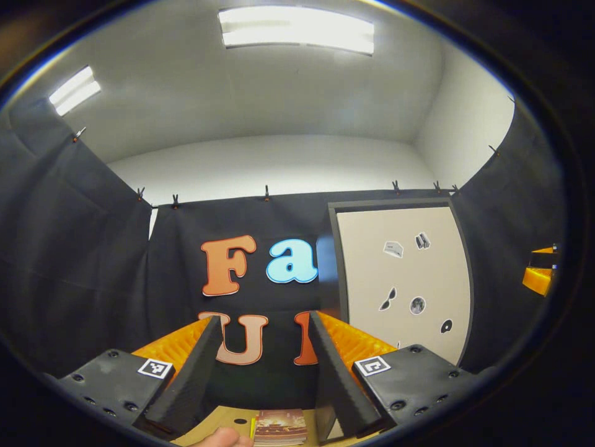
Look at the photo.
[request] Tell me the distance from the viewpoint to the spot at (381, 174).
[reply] 1911 millimetres
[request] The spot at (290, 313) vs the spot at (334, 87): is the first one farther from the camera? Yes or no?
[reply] No
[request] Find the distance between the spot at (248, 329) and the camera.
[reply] 691 millimetres
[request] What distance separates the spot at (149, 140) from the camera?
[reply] 1875 millimetres
